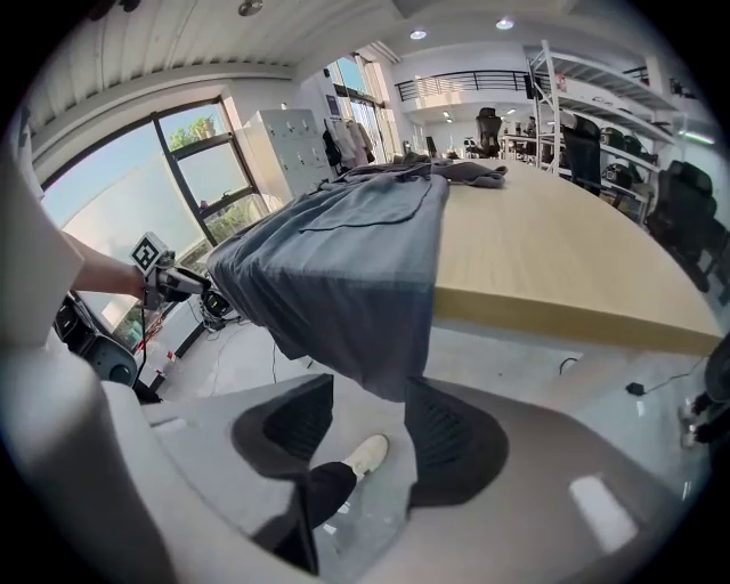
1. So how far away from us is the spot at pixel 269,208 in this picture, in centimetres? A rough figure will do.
The depth is 219 cm.
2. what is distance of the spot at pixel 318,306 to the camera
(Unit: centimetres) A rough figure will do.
Around 15 cm.
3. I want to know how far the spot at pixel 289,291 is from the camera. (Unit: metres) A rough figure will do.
About 0.16 m from the camera.
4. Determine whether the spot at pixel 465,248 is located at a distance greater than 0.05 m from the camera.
Yes
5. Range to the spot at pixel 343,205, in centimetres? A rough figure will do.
I'd estimate 21 cm.
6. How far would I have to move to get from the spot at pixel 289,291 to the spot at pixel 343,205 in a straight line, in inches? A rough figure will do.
It comes to 5 in.
